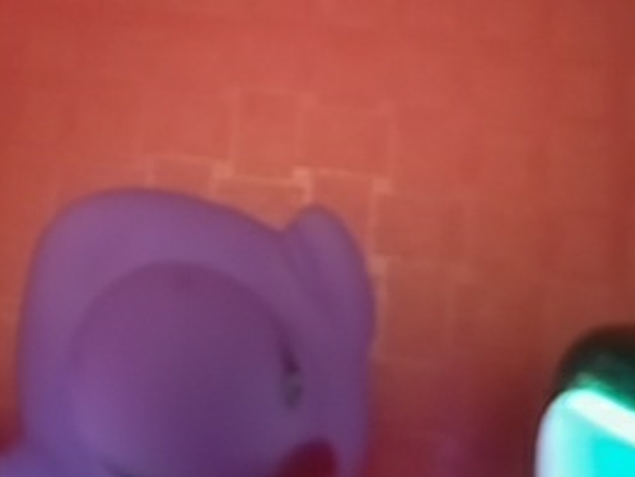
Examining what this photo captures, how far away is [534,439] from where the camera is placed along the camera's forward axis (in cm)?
8.1

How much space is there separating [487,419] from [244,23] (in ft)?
0.158

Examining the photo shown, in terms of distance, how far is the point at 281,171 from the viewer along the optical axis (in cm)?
8.4

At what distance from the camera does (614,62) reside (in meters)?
0.088

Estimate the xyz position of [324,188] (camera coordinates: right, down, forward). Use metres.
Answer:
(0.001, -0.005, 0.084)

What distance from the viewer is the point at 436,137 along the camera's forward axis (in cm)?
8.5

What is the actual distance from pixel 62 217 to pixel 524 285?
0.155 ft

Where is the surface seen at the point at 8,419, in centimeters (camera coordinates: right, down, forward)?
(-3.1, 1.8, 7.9)

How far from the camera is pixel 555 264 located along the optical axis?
0.084 m

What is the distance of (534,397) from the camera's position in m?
0.082

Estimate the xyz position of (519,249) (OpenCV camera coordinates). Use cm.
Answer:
(2.1, 0.1, 8.4)

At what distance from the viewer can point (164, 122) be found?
0.276 ft

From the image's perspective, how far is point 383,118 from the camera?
8.5cm

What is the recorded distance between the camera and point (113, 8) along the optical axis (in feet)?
0.282
